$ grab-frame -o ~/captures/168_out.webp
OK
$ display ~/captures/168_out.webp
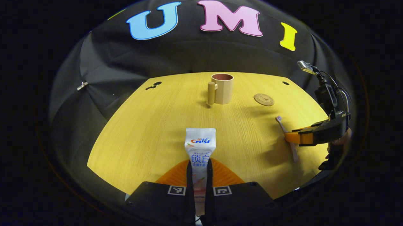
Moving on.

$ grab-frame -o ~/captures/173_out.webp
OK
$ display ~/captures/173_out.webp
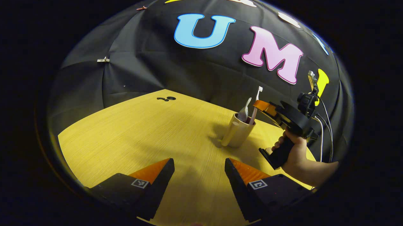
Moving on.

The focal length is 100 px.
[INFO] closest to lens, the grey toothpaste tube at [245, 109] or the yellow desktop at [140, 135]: the yellow desktop
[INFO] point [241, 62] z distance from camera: 17 in
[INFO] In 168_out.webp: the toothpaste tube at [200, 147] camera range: 5 in
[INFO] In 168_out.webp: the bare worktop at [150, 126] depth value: 12 in
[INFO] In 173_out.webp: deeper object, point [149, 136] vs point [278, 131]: point [278, 131]
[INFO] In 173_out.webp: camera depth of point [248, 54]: 15 in
